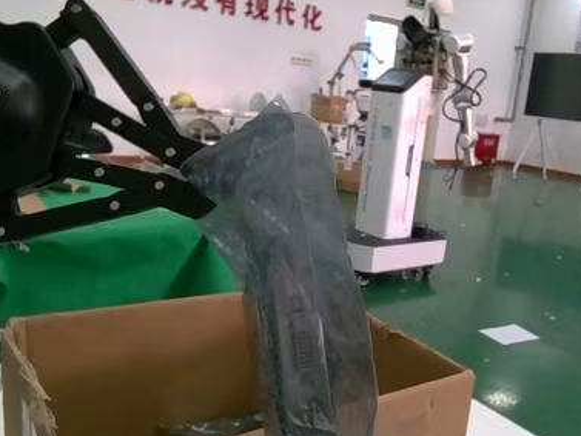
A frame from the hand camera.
### Determine whether point column 403, row 116 or point column 210, row 429 is closer to the camera.
point column 210, row 429

### Determine whether point column 364, row 46 or point column 406, row 157 is closer to the camera.
point column 406, row 157

### Determine whether point column 36, row 342 or point column 493, row 253 is closer to the camera.
point column 36, row 342

### What's the 3D distance point column 364, row 46 to point column 403, row 116? Answer in meters. Digits only.
3.57

### How far are point column 36, row 342 and point column 210, row 429 from each other? Answer in meters. Digits only.
0.19

### Quick one: depth of point column 554, row 117? Answer in meters. Digits only.
6.60

### Based on this photo, what's the distance between point column 406, row 157 and point column 554, row 117? Answer in meters. Digits only.
4.15

